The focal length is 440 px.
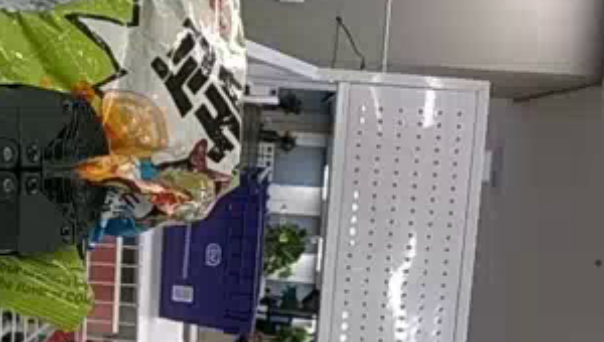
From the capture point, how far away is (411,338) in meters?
0.606

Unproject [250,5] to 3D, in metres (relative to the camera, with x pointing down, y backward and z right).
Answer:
(-0.833, -2.163, -0.262)

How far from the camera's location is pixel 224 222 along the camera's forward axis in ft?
4.589

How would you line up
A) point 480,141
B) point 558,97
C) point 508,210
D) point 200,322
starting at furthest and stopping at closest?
point 508,210
point 558,97
point 200,322
point 480,141

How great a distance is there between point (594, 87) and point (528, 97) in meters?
0.551

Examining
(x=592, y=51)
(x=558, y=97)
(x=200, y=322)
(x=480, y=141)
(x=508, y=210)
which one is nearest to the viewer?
(x=480, y=141)

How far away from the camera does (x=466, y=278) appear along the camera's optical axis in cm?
60.0

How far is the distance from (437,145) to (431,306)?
0.216 meters

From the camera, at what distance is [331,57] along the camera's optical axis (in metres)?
2.196

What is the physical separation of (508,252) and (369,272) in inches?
106.87

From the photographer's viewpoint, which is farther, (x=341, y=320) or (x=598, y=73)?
(x=598, y=73)

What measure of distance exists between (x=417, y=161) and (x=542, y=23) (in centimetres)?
201.6

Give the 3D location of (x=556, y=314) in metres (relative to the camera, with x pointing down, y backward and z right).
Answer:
(0.762, -2.445, 1.334)

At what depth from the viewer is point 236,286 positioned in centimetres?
141.2

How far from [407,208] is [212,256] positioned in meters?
0.957

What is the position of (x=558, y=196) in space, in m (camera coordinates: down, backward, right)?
(0.136, -2.503, 1.376)

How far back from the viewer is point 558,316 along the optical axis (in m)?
2.419

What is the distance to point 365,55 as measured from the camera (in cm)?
219.5

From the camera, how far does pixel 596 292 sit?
7.084 ft

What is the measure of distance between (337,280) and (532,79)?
2149mm

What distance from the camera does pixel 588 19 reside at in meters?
2.204

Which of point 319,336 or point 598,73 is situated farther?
point 598,73

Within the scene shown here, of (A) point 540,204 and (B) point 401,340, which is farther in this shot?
(A) point 540,204
